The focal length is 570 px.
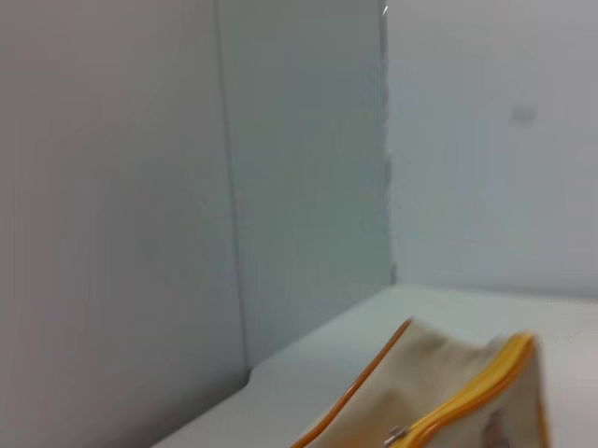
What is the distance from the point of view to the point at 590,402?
0.502m

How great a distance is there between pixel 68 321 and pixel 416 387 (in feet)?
0.867

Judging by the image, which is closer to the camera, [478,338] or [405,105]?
[478,338]

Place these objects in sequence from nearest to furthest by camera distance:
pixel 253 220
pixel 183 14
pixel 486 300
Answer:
pixel 183 14 → pixel 253 220 → pixel 486 300

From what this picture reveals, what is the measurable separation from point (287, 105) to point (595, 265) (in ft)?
1.601

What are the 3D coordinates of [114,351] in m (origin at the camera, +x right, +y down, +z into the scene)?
(-0.143, 0.101, 0.461)

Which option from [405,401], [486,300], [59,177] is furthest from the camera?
[486,300]

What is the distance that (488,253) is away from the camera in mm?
871

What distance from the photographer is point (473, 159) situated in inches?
33.98

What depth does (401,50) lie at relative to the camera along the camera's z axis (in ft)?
2.926

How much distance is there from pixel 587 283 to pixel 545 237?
0.274ft

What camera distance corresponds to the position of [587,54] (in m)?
0.768

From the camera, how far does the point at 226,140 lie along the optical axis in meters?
0.578

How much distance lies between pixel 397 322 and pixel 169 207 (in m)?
0.368

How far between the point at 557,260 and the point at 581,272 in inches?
1.35

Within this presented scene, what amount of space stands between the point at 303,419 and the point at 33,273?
255mm

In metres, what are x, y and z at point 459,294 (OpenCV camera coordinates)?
(0.251, 0.103, 0.863)

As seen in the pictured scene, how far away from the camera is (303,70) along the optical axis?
2.300ft

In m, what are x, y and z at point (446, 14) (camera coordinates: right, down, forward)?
(0.228, -0.316, 0.852)

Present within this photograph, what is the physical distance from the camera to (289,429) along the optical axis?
484 mm

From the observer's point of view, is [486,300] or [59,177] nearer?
[59,177]

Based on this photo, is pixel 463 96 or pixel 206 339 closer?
pixel 206 339

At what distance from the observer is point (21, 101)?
1.285 ft
